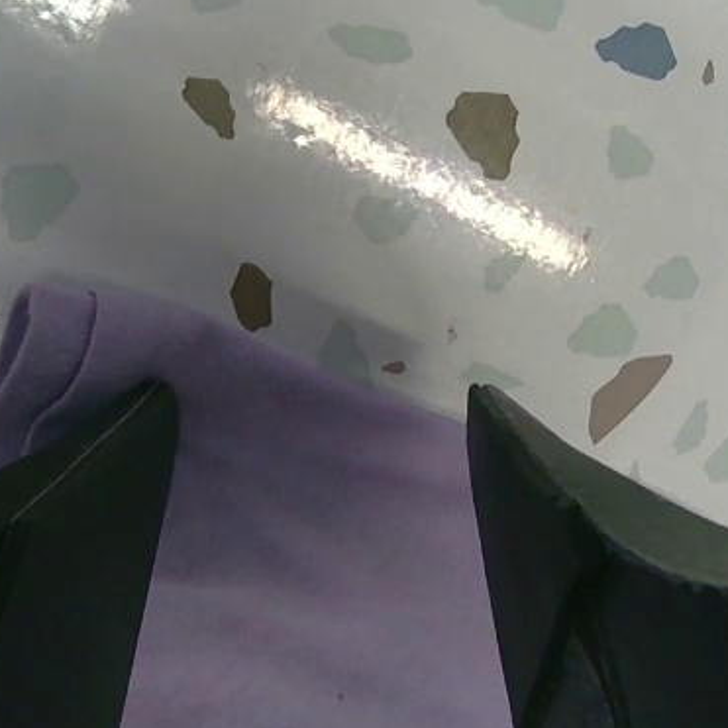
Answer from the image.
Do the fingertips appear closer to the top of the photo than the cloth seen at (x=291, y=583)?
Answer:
Yes.
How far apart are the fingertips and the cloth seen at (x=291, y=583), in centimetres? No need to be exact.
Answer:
Approximately 5 centimetres.
